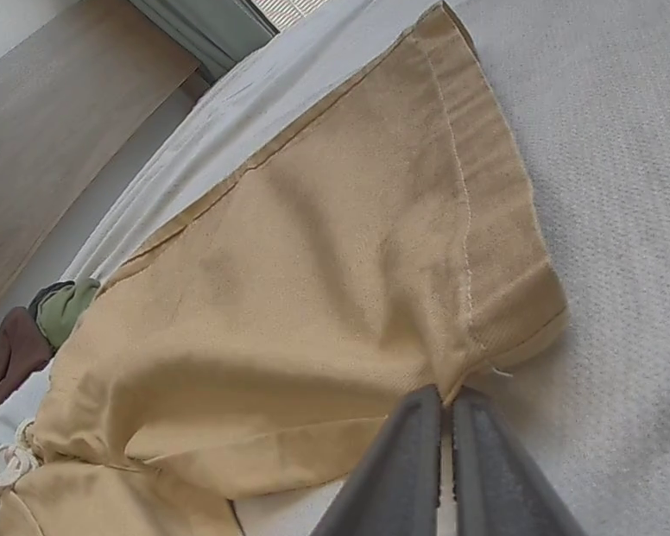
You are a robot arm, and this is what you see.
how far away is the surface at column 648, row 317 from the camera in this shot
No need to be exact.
The surface at column 648, row 317 is at a depth of 0.08 m.
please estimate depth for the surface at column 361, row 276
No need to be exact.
The surface at column 361, row 276 lies at roughly 0.15 m from the camera.
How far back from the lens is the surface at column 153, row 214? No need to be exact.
In this image, the depth of the surface at column 153, row 214 is roughly 0.60 m.
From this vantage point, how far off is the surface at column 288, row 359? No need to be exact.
The distance between the camera and the surface at column 288, row 359 comes out to 0.14 m.
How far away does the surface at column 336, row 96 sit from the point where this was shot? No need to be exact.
In camera coordinates, the surface at column 336, row 96 has a depth of 0.28 m.
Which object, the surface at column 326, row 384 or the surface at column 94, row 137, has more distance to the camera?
Of the two, the surface at column 326, row 384 and the surface at column 94, row 137, the farther is the surface at column 94, row 137.
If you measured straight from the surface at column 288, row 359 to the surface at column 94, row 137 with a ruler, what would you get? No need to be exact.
The segment joining the surface at column 288, row 359 and the surface at column 94, row 137 has a length of 1.22 m.
